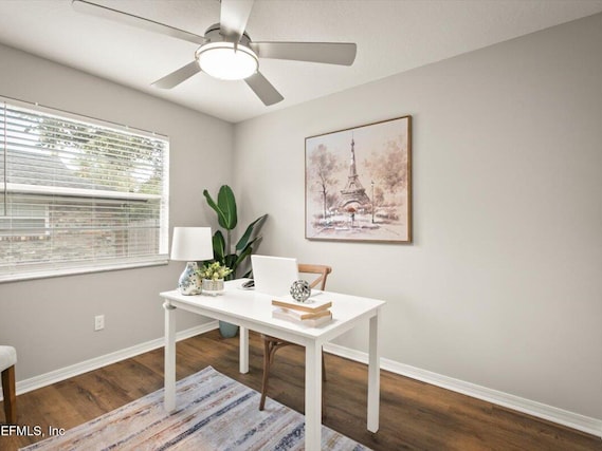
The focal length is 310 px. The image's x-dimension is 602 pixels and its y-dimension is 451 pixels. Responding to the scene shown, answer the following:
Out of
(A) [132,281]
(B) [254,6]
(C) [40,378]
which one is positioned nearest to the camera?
(B) [254,6]

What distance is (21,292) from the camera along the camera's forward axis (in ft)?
7.11

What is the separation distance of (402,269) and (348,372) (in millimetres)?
977

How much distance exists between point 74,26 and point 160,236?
1844mm

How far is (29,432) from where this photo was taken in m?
1.74

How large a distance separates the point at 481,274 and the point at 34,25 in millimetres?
3431

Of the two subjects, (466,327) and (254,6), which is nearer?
(254,6)

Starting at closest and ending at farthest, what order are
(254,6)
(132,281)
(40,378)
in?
(254,6) → (40,378) → (132,281)

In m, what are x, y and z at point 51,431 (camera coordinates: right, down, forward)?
(-1.48, 1.22, 1.75)

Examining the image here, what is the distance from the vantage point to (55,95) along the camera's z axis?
2324 mm

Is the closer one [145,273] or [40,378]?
[40,378]

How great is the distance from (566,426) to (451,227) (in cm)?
138

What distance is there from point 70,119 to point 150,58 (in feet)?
2.78

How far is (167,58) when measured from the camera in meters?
2.29

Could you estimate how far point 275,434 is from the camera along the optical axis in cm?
181

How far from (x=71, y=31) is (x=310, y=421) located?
8.86ft

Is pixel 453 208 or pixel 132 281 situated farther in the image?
pixel 132 281

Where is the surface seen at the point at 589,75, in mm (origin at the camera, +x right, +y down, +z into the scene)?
(1728, -902, 1932)

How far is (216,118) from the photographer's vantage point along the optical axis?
12.0ft

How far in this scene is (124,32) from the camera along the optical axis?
1.96 metres

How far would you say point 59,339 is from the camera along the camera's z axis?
235cm

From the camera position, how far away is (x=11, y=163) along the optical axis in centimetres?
213

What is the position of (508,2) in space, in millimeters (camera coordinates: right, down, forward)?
(1167, -1261, 1797)
